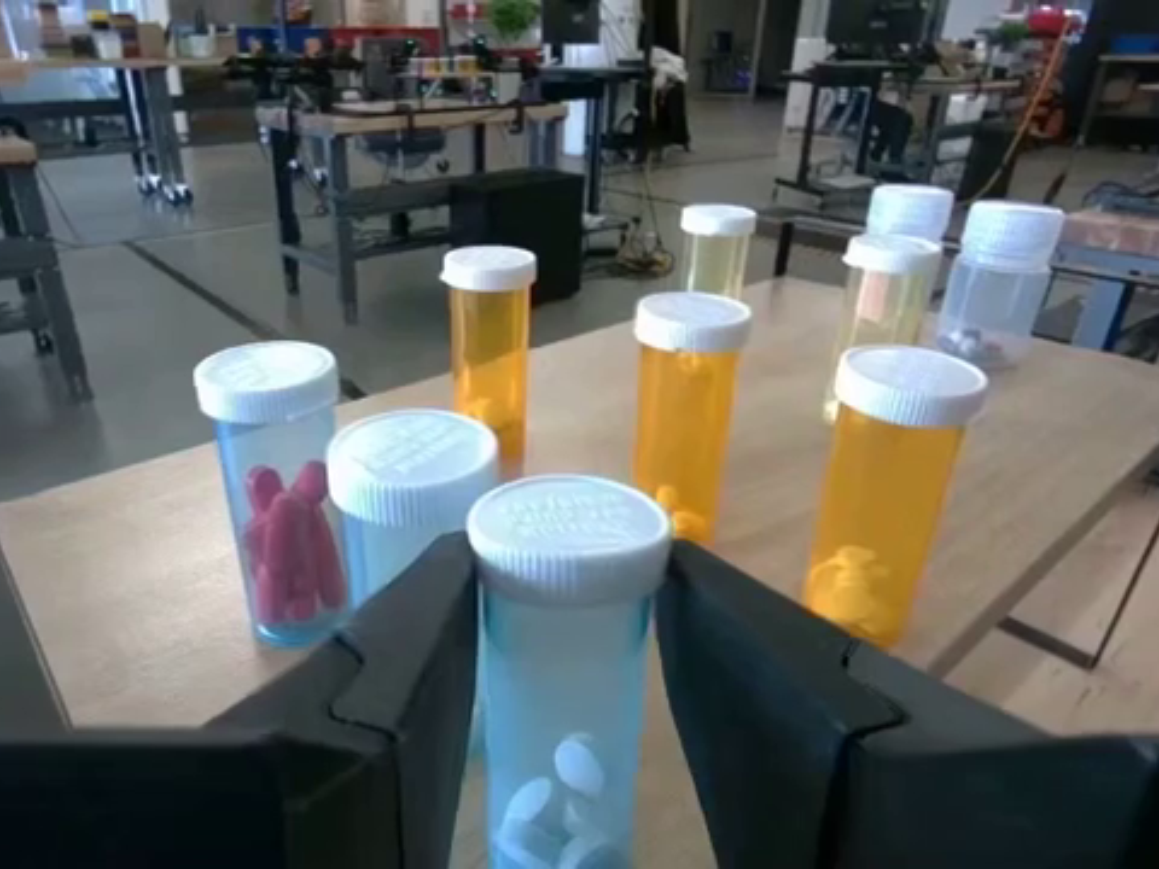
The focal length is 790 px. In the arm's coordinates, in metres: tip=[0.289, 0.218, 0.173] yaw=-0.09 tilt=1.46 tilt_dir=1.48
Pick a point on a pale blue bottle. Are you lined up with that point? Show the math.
Pale blue bottle: pixel (571, 633)
Going straight down, the gripper lands at: (579, 577)
Error right in the image ≈ -0.003 m
Error up in the image ≈ -0.015 m
Image right, in the arm's axes = (cos(yaw), sin(yaw)) = (cos(-0.09), sin(-0.09)) = (0.996, -0.090)
Image up, in the arm's axes = (-sin(yaw), cos(yaw)) = (0.090, 0.996)
Move = error right × image right + error up × image up = -0.003 × (0.996, -0.090) + (-0.015) × (0.090, 0.996) = (-0.004, -0.015) m
New position = tip + move = (0.289, 0.218) + (-0.004, -0.015) = (0.285, 0.203) m
Length of the move = √((-0.004)² + (-0.015)²) = 0.016 m
Lined up (within 0.02 m)? 0.016 < 0.02, so yes
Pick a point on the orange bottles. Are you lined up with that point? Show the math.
Orange bottles: pixel (691, 413)
Going straight down, the gripper lands at: (579, 577)
Error right in the image ≈ 0.034 m
Error up in the image ≈ 0.082 m
Image right, in the arm's axes = (cos(yaw), sin(yaw)) = (cos(-0.09), sin(-0.09)) = (0.996, -0.090)
Image up, in the arm's axes = (-sin(yaw), cos(yaw)) = (0.090, 0.996)
Move = error right × image right + error up × image up = 0.034 × (0.996, -0.090) + 0.082 × (0.090, 0.996) = (0.041, 0.079) m
New position = tip + move = (0.289, 0.218) + (0.041, 0.079) = (0.330, 0.297) m
Length of the move = √(0.041² + 0.079²) = 0.089 m
Lined up (within 0.02 m)? 0.089 ≥ 0.02, so no
